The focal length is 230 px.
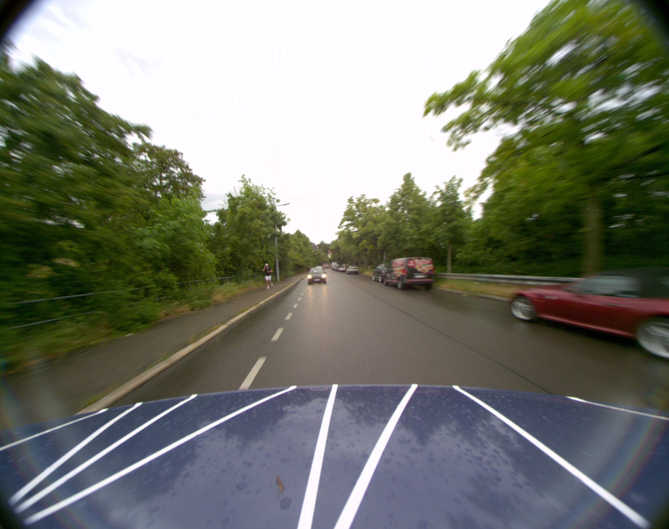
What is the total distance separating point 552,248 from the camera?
1287 centimetres

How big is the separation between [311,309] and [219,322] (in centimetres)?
329

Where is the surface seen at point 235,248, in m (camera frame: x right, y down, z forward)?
(-6.40, -1.21, 14.95)

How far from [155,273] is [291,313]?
5.11 meters

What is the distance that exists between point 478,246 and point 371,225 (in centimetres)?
1365

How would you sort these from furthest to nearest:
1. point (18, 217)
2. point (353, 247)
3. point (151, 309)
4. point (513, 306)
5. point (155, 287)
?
point (353, 247) > point (155, 287) > point (151, 309) > point (513, 306) > point (18, 217)

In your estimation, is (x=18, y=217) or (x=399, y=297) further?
(x=399, y=297)

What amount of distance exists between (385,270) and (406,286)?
294 centimetres

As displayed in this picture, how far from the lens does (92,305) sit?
6.01 metres

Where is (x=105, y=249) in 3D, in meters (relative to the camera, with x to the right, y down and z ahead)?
(-6.17, -0.46, 6.29)

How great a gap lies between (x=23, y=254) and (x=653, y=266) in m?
17.1

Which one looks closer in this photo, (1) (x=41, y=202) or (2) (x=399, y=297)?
(1) (x=41, y=202)

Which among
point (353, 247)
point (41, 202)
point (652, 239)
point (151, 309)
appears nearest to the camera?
point (41, 202)

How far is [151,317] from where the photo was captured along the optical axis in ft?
21.9

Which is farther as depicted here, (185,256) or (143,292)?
(185,256)

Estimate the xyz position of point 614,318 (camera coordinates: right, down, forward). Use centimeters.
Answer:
(451, 82, 380)

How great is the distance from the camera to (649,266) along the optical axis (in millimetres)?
7930

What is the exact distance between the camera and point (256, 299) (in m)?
12.3

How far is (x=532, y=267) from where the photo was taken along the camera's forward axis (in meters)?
12.5

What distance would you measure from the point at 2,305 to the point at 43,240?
119 centimetres

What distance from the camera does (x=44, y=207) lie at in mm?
3812

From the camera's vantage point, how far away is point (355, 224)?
3977 centimetres

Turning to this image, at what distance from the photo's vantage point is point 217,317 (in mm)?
7970
